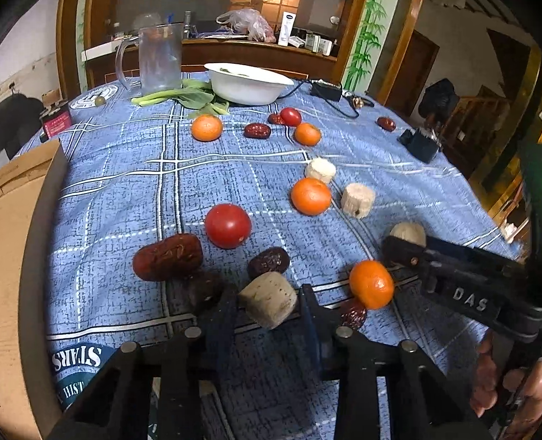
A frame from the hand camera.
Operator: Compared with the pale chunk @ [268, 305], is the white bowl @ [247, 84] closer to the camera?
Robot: nope
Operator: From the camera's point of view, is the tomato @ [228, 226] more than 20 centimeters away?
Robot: nope
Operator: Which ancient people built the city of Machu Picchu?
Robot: The Inca
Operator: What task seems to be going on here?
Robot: Picking up small food-like items
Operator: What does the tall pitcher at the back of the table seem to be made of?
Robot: Clear glass or plastic
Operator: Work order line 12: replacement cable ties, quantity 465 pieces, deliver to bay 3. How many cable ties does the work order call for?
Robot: The work order calls for 465 pieces.
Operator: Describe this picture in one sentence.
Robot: Black gripper fingers reach over a table with a blue patterned cloth, where small red, orange, brown and pale items are scattered in front of a white bowl and a clear pitcher.
